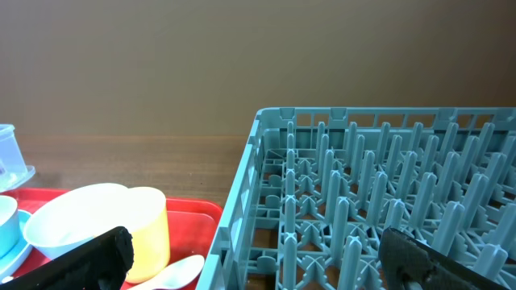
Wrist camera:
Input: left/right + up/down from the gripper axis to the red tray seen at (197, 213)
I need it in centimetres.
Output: 8.7 cm to the left, then 18.2 cm down
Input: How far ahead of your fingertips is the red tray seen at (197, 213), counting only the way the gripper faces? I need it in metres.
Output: 0.238 m
